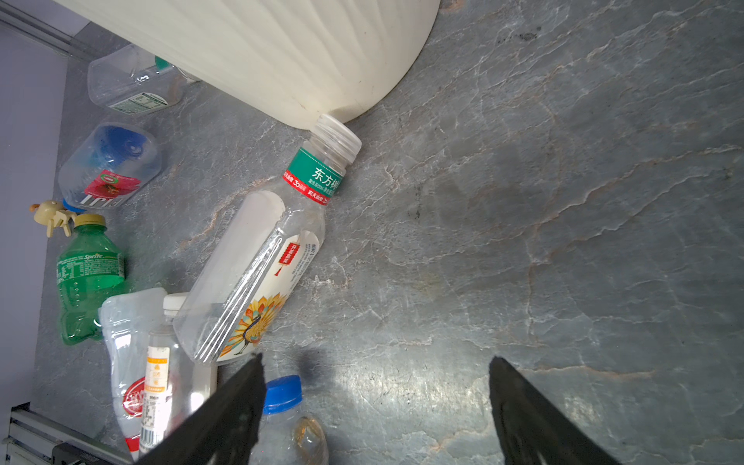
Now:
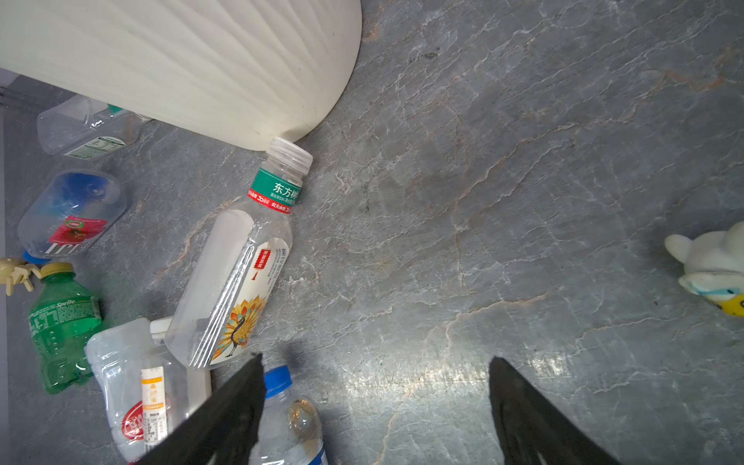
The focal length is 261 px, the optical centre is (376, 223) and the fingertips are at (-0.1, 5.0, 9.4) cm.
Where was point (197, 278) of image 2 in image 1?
[217, 258]
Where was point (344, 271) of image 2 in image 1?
[379, 283]
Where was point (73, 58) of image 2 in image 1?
out of view
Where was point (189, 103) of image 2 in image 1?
[231, 56]
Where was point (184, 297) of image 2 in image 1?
[202, 274]
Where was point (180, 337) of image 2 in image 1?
[191, 319]
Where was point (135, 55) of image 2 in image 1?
out of view
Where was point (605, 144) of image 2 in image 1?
out of view
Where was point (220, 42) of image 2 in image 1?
out of view
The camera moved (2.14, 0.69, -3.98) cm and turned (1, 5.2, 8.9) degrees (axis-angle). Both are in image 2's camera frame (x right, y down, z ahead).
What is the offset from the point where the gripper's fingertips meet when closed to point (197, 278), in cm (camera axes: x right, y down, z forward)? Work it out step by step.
Match in image 1: (217, 258)
Lens distortion: small, but non-square pixels can throw off triangulation
Depth ≈ 23.1 cm
Right of the camera ≈ -15.9 cm
Down from the camera ≈ 4.6 cm
From the fingertips = (right, down, depth) - fingertips = (-15.9, 4.6, 23.1) - (-0.1, 5.0, 9.4) = (-15.8, -0.4, 13.7) cm
Between the fingers? no
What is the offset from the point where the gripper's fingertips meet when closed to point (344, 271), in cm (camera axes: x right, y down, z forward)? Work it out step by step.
Match in image 1: (379, 283)
Lens distortion: small
Corrected for the turn = (379, 283) rotated by (-1, -5.2, -8.9) degrees = (365, 289)
Parallax in x = 365 - 344 = 21 px
Pixels from centre = 365 - 376 = -11 px
Depth = (focal length * move right - pixels from centre * move ahead) / parallax = (261 * 2.14 - (-11) * (-3.98)) / 21 = (558.54 - 43.78) / 21 = 514.76 / 21 = 24.5 cm
Right of the camera ≈ -3.0 cm
Down from the camera ≈ 4.2 cm
From the fingertips = (right, down, depth) - fingertips = (-3.0, 4.2, 24.5) - (-0.1, 5.0, 9.4) = (-2.9, -0.8, 15.1) cm
Between the fingers? no
